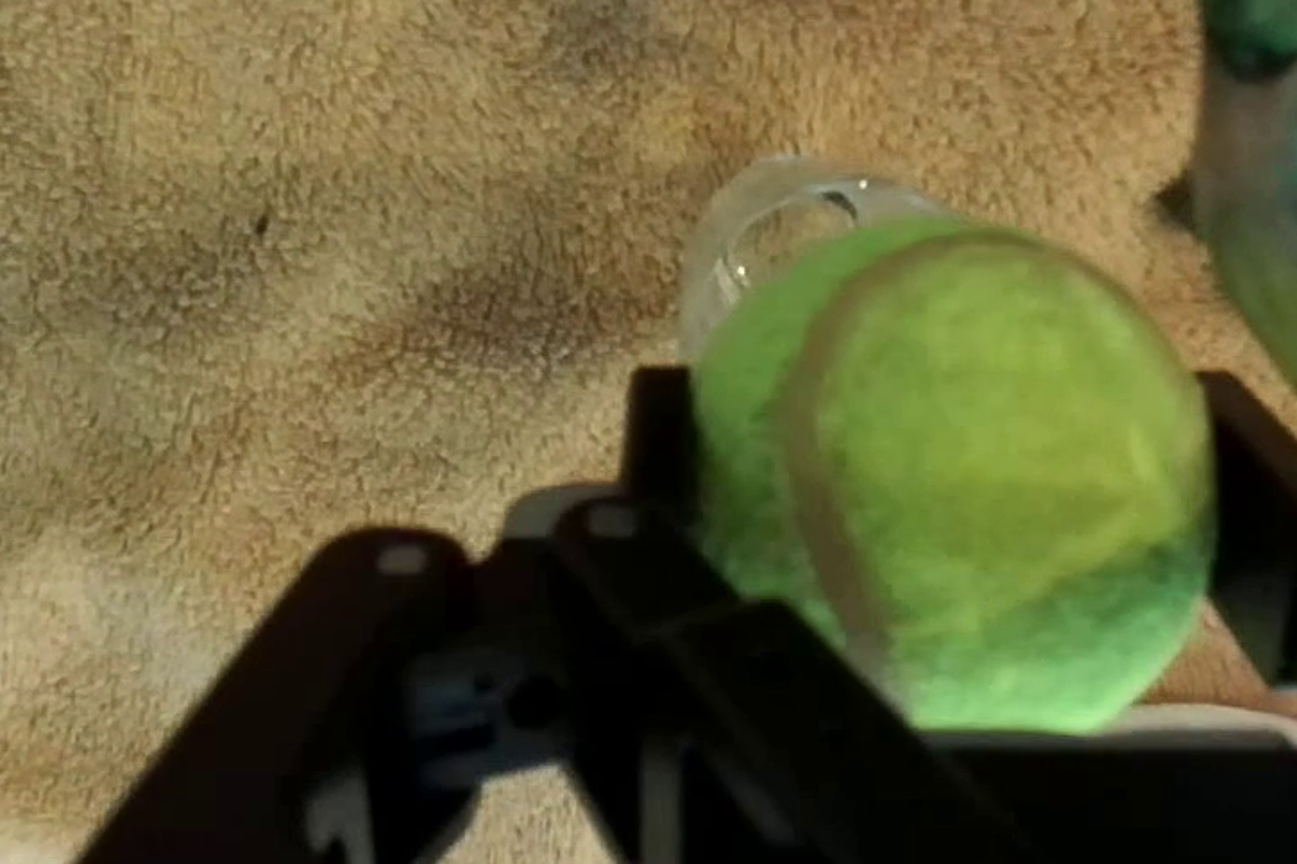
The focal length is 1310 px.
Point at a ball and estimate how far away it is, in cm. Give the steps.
Pixel: (990, 512)
Opposite edges: (689, 375), (1211, 568)
Apparent size = √((1211 − 689)² + (568 − 375)²) = 557 px
Physical size ≈ 6.0 cm
Distance from the camera = focal length × physical size ÷ apparent size = 1310 × 6.0 ÷ 557 = 14.1 cm
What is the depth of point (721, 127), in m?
0.253
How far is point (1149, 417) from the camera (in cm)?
13.9
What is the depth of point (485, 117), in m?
0.250
